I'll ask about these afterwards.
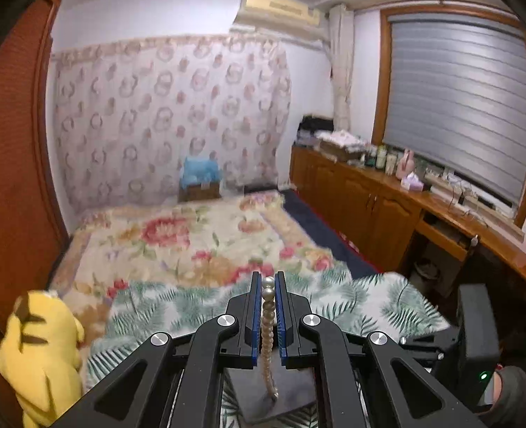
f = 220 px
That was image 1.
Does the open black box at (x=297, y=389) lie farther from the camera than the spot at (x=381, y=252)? No.
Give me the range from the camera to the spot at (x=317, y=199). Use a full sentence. The spot at (x=317, y=199) sits 2.01 m from the camera.
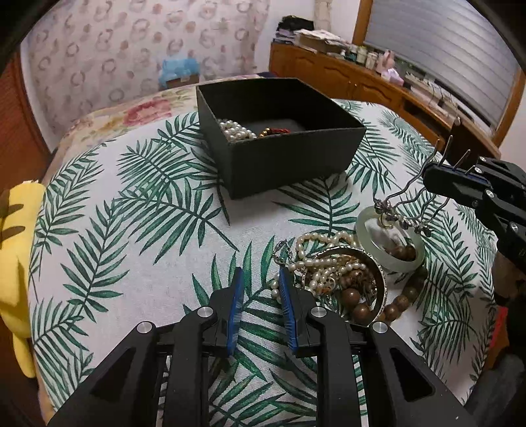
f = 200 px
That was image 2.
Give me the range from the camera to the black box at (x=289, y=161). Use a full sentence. The camera is separated from the black box at (x=289, y=161) by 0.15 m.
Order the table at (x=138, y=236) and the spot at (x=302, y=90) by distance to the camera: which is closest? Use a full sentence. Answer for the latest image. Weighing the table at (x=138, y=236) against the spot at (x=302, y=90) for camera distance, the nearer is the table at (x=138, y=236).
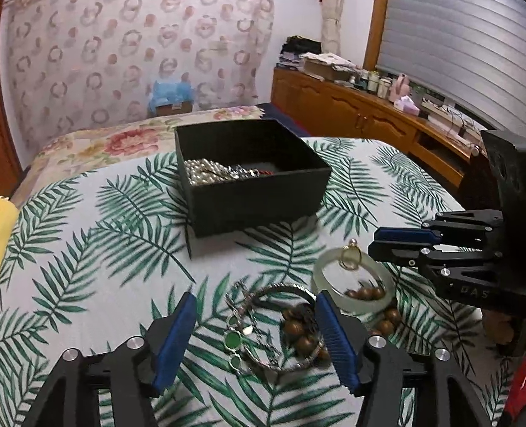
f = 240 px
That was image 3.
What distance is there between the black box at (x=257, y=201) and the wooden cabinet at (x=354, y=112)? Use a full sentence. Taking depth into account, the black box at (x=257, y=201) and the wooden cabinet at (x=354, y=112) are 1.54 m apart.
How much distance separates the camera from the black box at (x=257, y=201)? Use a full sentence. From the lens, the black box at (x=257, y=201) is about 0.20 m away.
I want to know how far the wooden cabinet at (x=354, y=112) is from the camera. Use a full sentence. The wooden cabinet at (x=354, y=112) sits 1.43 m from the camera.
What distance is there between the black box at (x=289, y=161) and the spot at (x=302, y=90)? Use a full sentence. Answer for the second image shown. The vector from the black box at (x=289, y=161) to the spot at (x=302, y=90) has a length of 0.13 m.
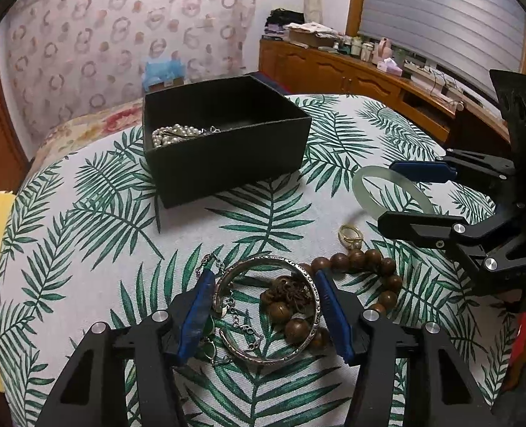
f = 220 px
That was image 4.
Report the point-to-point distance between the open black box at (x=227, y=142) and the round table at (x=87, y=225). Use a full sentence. The actual distance between the open black box at (x=227, y=142) and the round table at (x=87, y=225) is close to 0.14 m.
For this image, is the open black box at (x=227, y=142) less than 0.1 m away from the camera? No.
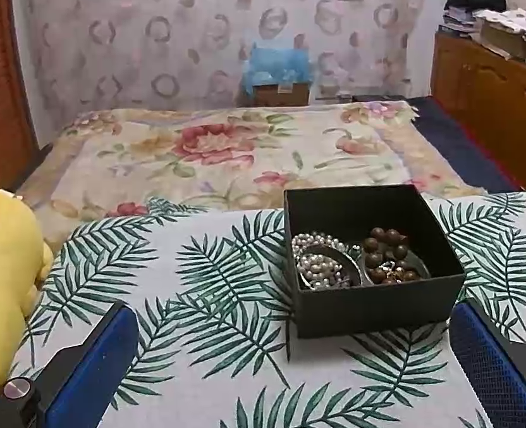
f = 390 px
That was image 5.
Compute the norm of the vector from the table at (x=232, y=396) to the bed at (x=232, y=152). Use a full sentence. distance from the table at (x=232, y=396) to the bed at (x=232, y=152) is roughly 0.99 m
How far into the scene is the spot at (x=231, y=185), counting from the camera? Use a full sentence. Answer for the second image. Along the camera's viewing axis, the spot at (x=231, y=185) is 0.15 m out.
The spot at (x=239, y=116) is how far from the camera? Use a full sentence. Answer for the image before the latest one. As far as I can tell, the spot at (x=239, y=116) is 0.26 m from the camera.
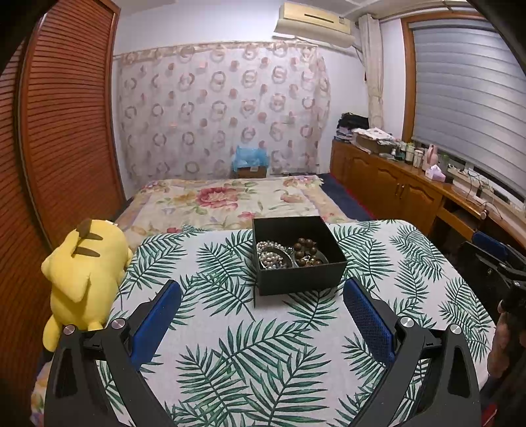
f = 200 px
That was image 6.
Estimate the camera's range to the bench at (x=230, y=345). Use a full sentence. In camera coordinates, the bench at (x=230, y=345) has a depth of 0.22 m.
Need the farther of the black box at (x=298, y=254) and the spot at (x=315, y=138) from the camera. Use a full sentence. Of the black box at (x=298, y=254) and the spot at (x=315, y=138), the one farther from the camera is the spot at (x=315, y=138).
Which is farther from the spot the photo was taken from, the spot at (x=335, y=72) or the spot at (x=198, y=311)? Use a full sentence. Of the spot at (x=335, y=72) and the spot at (x=198, y=311), the more distant from the viewpoint is the spot at (x=335, y=72).
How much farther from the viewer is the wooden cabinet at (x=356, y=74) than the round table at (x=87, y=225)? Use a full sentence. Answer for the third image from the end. Depth-wise, the wooden cabinet at (x=356, y=74) exceeds the round table at (x=87, y=225) by 0.99 m.
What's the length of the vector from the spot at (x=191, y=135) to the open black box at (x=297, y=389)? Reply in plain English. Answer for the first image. Straight-line distance, the spot at (x=191, y=135) to the open black box at (x=297, y=389): 1.98 m.
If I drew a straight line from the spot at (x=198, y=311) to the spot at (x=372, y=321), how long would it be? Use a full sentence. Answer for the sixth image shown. Measured in 3D, the distance from the spot at (x=198, y=311) to the spot at (x=372, y=321) is 0.24 m.
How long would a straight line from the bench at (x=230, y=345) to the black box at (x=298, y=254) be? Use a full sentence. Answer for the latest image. The bench at (x=230, y=345) and the black box at (x=298, y=254) sit about 0.17 m from each other.
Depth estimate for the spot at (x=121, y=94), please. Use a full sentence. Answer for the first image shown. The estimated depth of the spot at (x=121, y=94) from the camera is 1.33 m.
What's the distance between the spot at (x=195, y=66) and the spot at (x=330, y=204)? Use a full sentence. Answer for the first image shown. The segment joining the spot at (x=195, y=66) and the spot at (x=330, y=204) has a length of 1.73 m.
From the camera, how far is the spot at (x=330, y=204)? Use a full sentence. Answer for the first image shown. The distance from the camera to the spot at (x=330, y=204) is 1.84 m.
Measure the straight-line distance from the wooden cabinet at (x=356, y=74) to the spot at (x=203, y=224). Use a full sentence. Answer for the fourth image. Between the wooden cabinet at (x=356, y=74) and the spot at (x=203, y=224), the distance is 1.49 m.
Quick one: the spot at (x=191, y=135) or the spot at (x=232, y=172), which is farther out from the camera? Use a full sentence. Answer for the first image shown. Comparing how far the spot at (x=232, y=172) and the spot at (x=191, y=135) are from the camera, the farther is the spot at (x=232, y=172).
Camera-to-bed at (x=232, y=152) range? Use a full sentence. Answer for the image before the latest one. The depth at the bed at (x=232, y=152) is 1.19 m.
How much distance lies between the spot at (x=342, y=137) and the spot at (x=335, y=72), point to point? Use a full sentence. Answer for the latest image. A string stretched from the spot at (x=342, y=137) to the spot at (x=335, y=72) would measure 0.82 m.
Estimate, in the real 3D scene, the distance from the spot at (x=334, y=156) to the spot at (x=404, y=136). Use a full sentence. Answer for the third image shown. In the real scene, the spot at (x=334, y=156) and the spot at (x=404, y=136) are separated by 1.13 m, point to point.
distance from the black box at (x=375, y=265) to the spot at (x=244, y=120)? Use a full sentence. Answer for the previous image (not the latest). The Euclidean distance from the black box at (x=375, y=265) to the spot at (x=244, y=120) measures 1.13 m.
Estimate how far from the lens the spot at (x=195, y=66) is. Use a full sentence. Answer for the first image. The depth of the spot at (x=195, y=66) is 1.51 m.
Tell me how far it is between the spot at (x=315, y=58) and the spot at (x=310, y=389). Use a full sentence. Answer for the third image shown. The actual distance between the spot at (x=315, y=58) and the spot at (x=310, y=389) is close to 1.95 m.
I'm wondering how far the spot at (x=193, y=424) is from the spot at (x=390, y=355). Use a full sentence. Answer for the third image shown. Taking depth into account, the spot at (x=390, y=355) and the spot at (x=193, y=424) are 0.12 m apart.
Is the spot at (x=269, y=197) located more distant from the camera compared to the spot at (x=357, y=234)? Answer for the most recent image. Yes.
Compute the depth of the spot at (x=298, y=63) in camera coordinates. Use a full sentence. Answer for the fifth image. The distance from the camera to the spot at (x=298, y=63) is 2.01 m.
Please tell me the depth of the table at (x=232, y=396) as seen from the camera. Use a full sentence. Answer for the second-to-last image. The distance between the camera and the table at (x=232, y=396) comes out to 0.25 m.
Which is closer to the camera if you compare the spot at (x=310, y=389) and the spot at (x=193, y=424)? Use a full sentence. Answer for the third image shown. The spot at (x=310, y=389) and the spot at (x=193, y=424) differ in depth, and the closer of them is the spot at (x=193, y=424).
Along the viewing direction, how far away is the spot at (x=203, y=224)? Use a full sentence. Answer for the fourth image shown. Looking through the camera, the spot at (x=203, y=224) is about 0.16 m away.
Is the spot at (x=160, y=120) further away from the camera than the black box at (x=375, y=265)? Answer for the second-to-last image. Yes.
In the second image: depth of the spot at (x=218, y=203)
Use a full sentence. From the lens, the spot at (x=218, y=203) is about 0.16 m away.
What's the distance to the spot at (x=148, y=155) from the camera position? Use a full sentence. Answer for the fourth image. Relative to the camera, the spot at (x=148, y=155) sits at a depth of 0.12 m.
